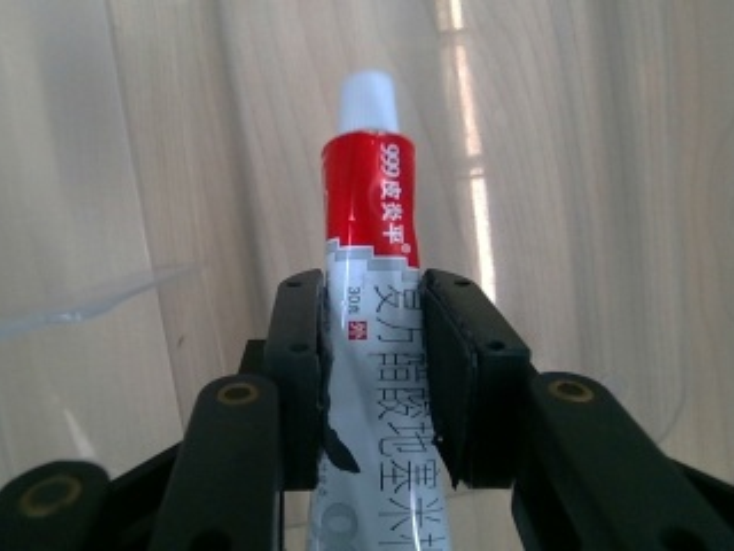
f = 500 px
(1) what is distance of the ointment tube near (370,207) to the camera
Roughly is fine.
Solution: 96 millimetres.
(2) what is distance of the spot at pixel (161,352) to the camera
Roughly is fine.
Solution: 154 millimetres.
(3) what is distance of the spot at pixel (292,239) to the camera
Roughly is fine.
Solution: 157 millimetres.
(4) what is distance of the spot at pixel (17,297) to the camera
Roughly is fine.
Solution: 145 millimetres.
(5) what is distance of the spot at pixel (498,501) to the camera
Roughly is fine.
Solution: 179 millimetres.
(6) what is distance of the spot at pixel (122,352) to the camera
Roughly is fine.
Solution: 152 millimetres.
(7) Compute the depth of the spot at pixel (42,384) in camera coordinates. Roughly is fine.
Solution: 149 millimetres.
